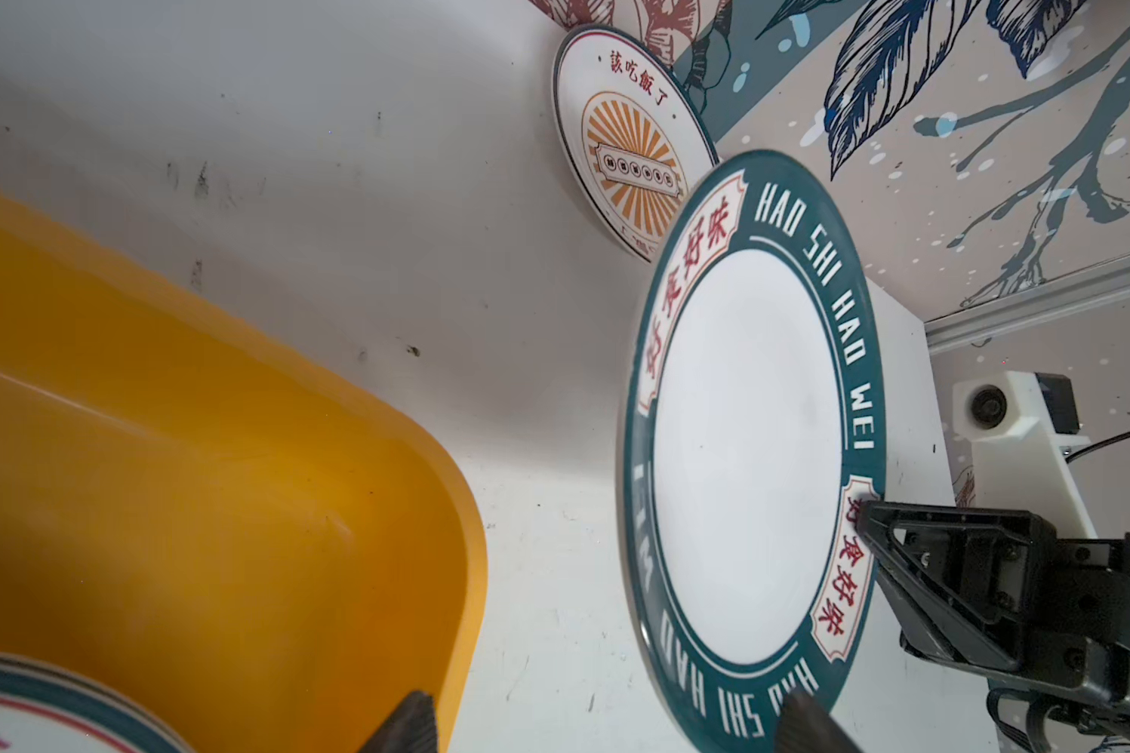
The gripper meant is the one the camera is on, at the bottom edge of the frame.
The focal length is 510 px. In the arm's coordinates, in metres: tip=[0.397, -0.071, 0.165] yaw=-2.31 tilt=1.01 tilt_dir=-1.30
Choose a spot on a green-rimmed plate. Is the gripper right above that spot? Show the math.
Green-rimmed plate: at (750, 453)
Where the gripper would land: (398, 672)
Error right in the picture ≈ 0.087 m
Error up in the picture ≈ 0.067 m
Picture right, in the arm's axes = (cos(yaw), sin(yaw)) = (cos(-2.31), sin(-2.31)) = (-0.674, -0.739)
Picture up, in the arm's axes = (-sin(yaw), cos(yaw)) = (0.739, -0.674)
Move = error right · picture right + error up · picture up = 0.087 · (-0.674, -0.739) + 0.067 · (0.739, -0.674) = (-0.009, -0.109) m
Target = tip + move = (0.397, -0.071) + (-0.009, -0.109) = (0.388, -0.180) m
Length of the move = √((-0.009)² + (-0.109)²) = 0.109 m
Lined up (within 0.02 m)? 0.109 ≥ 0.02, so no
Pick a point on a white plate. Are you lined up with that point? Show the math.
White plate: at (634, 139)
Where the gripper would land: (398, 672)
Error right in the picture ≈ 0.146 m
Error up in the picture ≈ 0.332 m
Picture right, in the arm's axes = (cos(yaw), sin(yaw)) = (cos(-2.31), sin(-2.31)) = (-0.674, -0.739)
Picture up, in the arm's axes = (-sin(yaw), cos(yaw)) = (0.739, -0.674)
Move = error right · picture right + error up · picture up = 0.146 · (-0.674, -0.739) + 0.332 · (0.739, -0.674) = (0.147, -0.332) m
Target = tip + move = (0.397, -0.071) + (0.147, -0.332) = (0.544, -0.403) m
Length of the move = √(0.147² + (-0.332)²) = 0.363 m
Lined up (within 0.02 m)? 0.363 ≥ 0.02, so no
